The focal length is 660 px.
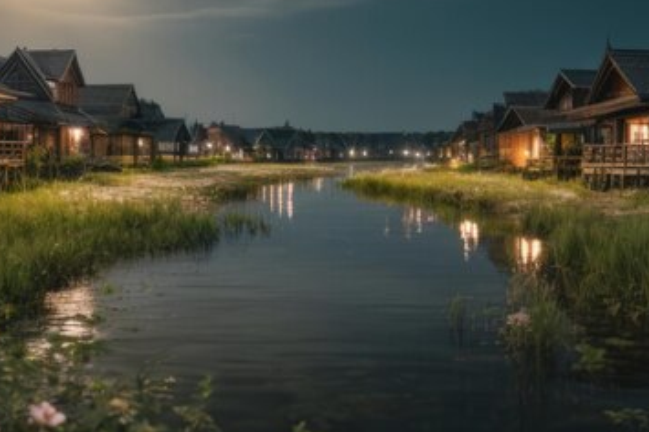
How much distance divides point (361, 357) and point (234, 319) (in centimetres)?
261

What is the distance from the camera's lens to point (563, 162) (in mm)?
44224

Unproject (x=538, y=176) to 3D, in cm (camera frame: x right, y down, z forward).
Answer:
(1439, -269, 4547)

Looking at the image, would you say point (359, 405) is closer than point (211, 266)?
Yes

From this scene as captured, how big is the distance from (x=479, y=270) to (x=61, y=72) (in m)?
43.0

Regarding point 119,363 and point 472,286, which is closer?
point 119,363

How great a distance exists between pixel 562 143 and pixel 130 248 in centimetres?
4027

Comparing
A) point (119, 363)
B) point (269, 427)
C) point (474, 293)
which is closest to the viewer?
point (269, 427)

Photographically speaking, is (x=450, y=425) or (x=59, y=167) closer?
(x=450, y=425)

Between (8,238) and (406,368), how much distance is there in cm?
1029

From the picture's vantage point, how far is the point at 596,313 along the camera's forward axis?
10670 millimetres

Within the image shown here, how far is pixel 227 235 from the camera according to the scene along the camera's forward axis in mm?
19921

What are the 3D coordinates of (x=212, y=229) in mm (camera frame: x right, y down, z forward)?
(-3287, 398, 19219)

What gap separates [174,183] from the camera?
35248mm

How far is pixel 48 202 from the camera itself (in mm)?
19897

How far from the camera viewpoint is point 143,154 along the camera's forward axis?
68244 mm

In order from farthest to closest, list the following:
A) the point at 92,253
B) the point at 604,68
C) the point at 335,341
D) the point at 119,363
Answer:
the point at 604,68, the point at 92,253, the point at 335,341, the point at 119,363

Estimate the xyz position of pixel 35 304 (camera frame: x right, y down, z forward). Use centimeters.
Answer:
(-464, 142, 1039)

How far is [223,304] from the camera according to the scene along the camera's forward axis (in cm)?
1119

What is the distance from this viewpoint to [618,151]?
3342 centimetres

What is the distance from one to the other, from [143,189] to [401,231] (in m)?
13.8

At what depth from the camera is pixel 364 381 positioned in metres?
7.51

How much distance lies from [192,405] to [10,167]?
27810 mm
